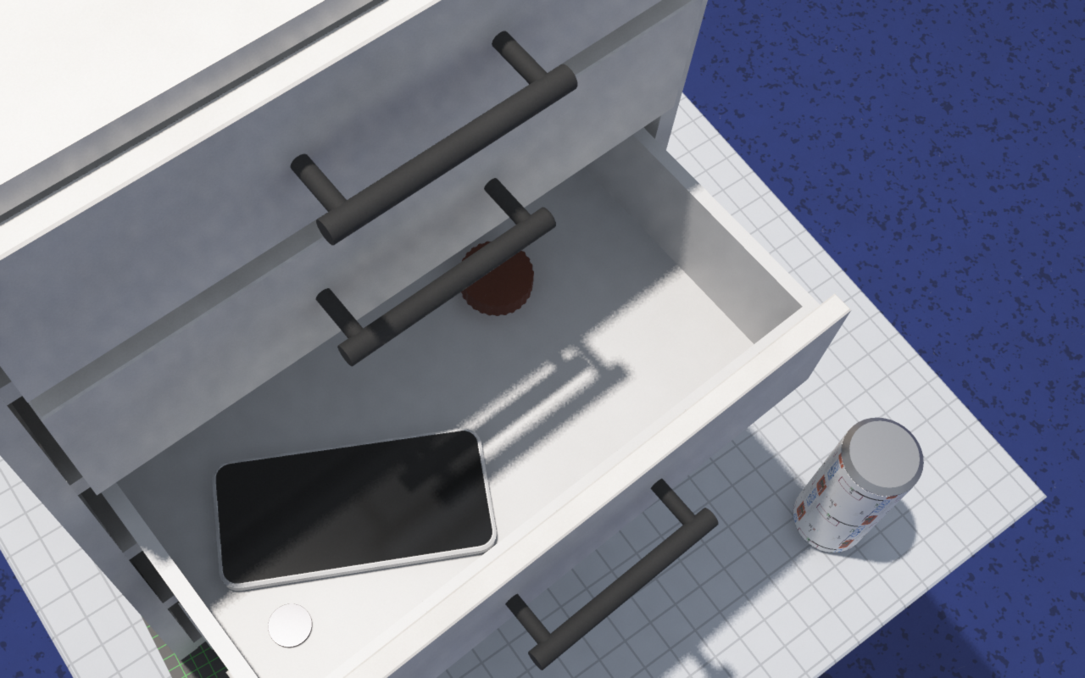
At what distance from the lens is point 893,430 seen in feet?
2.706

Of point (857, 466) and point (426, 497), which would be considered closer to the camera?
point (426, 497)

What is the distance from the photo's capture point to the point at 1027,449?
1.657m

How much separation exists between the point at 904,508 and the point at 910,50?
1162 millimetres

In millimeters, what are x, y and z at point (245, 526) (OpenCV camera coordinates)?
(-153, 97, 664)

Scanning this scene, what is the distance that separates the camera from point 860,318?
101.1cm

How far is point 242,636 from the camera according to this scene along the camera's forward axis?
648 millimetres

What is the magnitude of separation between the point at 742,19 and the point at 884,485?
4.131 ft

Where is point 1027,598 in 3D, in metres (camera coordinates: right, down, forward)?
(0.590, 0.316, 1.571)

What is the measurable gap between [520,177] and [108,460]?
226 millimetres

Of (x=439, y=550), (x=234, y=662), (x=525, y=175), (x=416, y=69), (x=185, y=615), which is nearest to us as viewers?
(x=416, y=69)

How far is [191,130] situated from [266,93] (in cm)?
2.8

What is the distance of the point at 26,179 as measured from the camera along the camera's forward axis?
0.400 meters

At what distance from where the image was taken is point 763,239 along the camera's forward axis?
103.6cm

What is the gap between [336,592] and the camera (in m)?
0.661

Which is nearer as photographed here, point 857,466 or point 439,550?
point 439,550

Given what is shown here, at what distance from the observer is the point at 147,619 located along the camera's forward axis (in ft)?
2.501
